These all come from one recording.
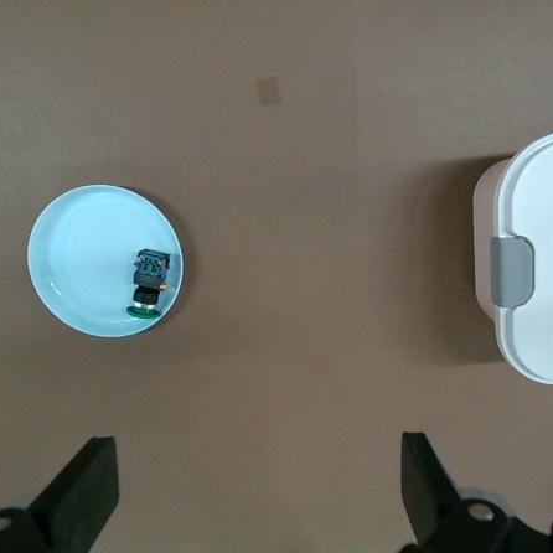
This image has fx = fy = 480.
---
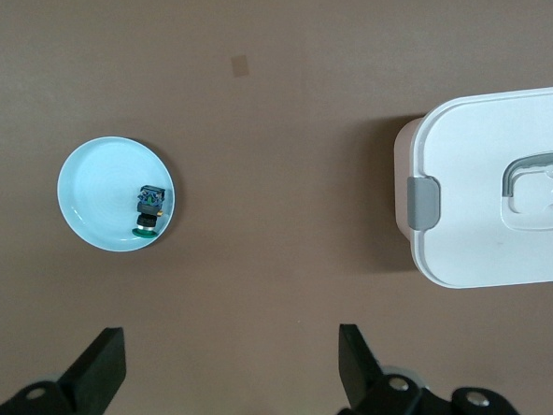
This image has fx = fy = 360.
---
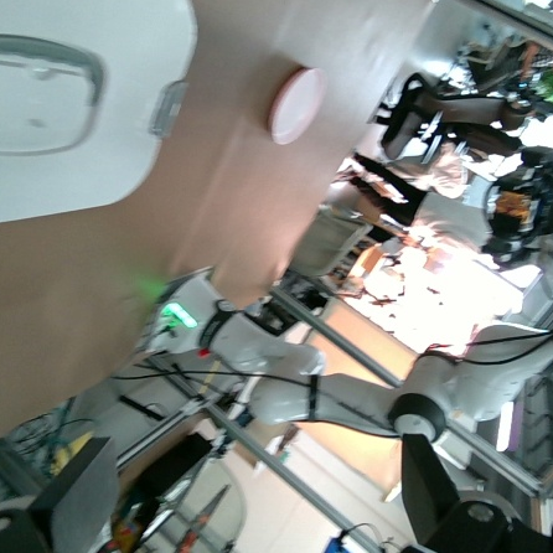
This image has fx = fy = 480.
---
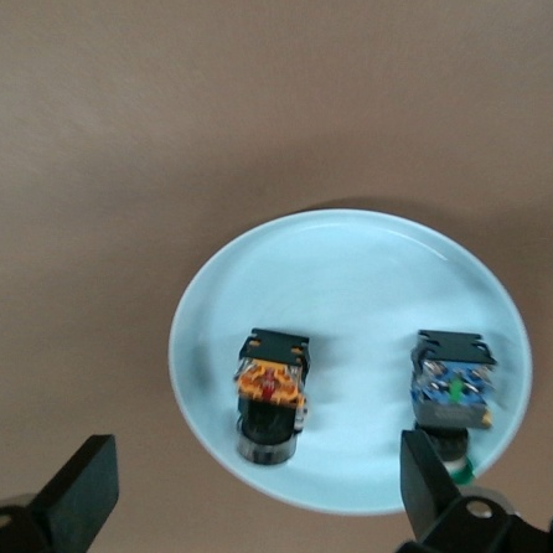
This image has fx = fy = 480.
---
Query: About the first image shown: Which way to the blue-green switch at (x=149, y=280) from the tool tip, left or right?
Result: The blue-green switch at (x=149, y=280)? left.
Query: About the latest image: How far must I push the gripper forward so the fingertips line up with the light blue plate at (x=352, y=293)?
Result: 3.4 inches ahead.
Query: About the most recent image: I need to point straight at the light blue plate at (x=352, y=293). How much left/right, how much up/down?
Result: Translate 1.6 inches right and 1.5 inches up.
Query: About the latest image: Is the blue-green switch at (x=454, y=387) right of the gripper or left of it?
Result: Right, no doubt.
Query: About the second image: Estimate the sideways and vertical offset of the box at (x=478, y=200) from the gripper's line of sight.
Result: You'd go 10.7 inches right and 1.3 inches up.
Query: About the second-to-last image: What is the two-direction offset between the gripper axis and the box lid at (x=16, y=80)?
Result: 7.7 inches left and 7.0 inches up to line up with the box lid at (x=16, y=80).
